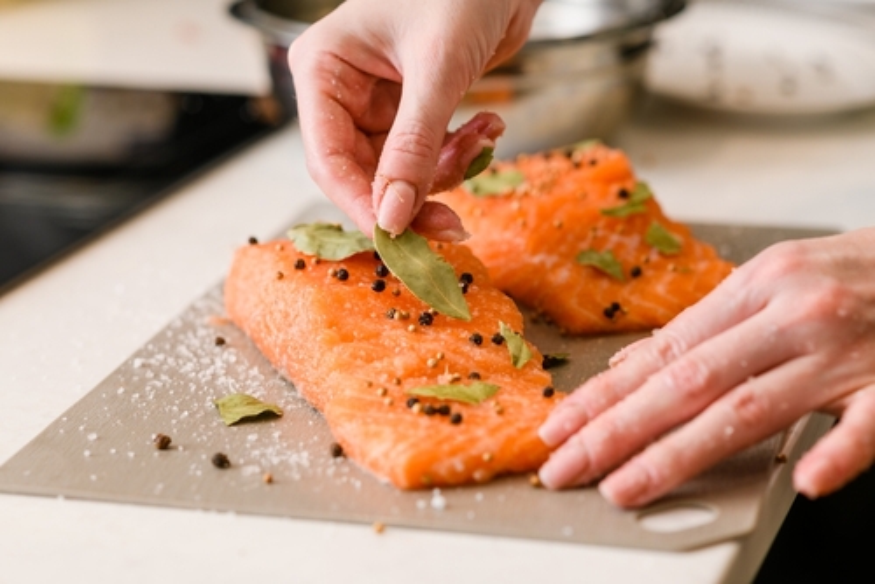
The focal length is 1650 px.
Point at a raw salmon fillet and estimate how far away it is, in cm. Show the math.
Pixel: (392, 361)
Edge pixels: (231, 270), (546, 451)
Span in the image = √((546 - 231)² + (451 - 270)²) = 363 px
Real span ≈ 14.8 cm
Depth = focal length · real span / span in the image = 1650 · 14.8 / 363 = 67.3 cm
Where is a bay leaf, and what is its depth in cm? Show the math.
Pixel: (422, 271)
Edge pixels: (375, 226), (469, 319)
Span in the image = √((469 - 375)² + (319 - 226)²) = 132 px
Real span ≈ 5.5 cm
Depth = focal length · real span / span in the image = 1650 · 5.5 / 132 = 68.8 cm
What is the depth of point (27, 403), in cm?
69.8
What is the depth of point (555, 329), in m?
0.757
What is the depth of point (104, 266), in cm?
84.1
